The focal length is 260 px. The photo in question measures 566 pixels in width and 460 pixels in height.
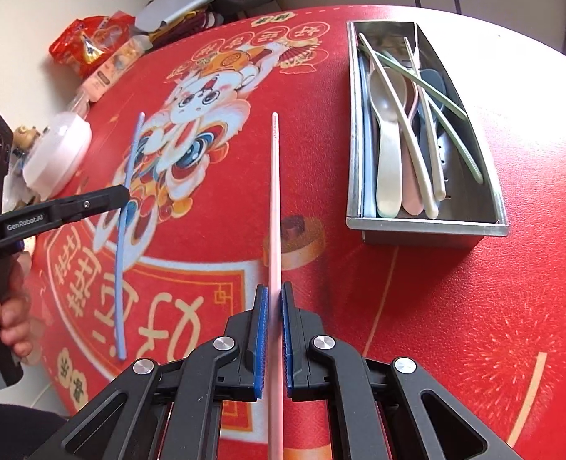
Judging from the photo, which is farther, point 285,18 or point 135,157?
point 285,18

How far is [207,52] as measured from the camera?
41.0cm

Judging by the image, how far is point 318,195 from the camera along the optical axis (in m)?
0.195

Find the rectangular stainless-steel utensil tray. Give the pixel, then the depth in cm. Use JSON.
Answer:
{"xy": [427, 226], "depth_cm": 12.0}

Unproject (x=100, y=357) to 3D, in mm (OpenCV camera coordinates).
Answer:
(-194, 137, 198)

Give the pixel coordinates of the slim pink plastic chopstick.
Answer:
[274, 214]

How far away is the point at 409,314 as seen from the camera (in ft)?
0.459

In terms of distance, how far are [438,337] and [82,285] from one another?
37.5 cm

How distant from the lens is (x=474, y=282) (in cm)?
13.2

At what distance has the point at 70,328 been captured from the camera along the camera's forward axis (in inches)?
9.11

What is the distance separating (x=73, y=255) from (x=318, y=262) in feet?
1.143

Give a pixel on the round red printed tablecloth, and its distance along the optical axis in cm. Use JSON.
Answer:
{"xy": [464, 309], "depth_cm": 12.8}

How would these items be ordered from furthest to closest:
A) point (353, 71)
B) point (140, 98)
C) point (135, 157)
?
point (140, 98)
point (135, 157)
point (353, 71)

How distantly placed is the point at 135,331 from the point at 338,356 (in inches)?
8.11

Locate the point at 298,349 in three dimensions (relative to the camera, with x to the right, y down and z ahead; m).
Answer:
(0.005, 0.040, 0.079)

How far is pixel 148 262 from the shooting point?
22.4 centimetres

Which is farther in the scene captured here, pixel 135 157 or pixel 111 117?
pixel 111 117

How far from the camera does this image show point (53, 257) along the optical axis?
31.2 cm

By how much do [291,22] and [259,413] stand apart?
0.556m

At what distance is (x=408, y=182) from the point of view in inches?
6.05
